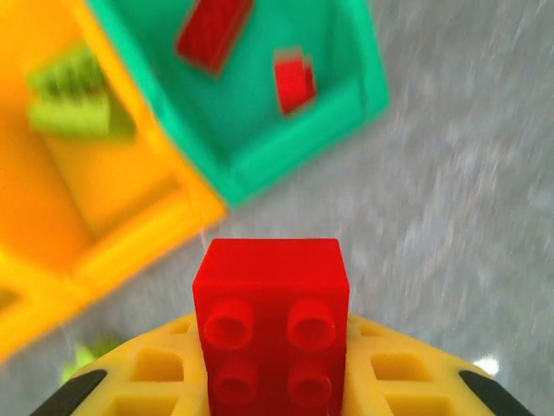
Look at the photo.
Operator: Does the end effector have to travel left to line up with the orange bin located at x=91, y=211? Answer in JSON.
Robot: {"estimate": true}
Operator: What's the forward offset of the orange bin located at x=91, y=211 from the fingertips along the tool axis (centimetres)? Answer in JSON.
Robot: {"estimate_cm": 16.4}
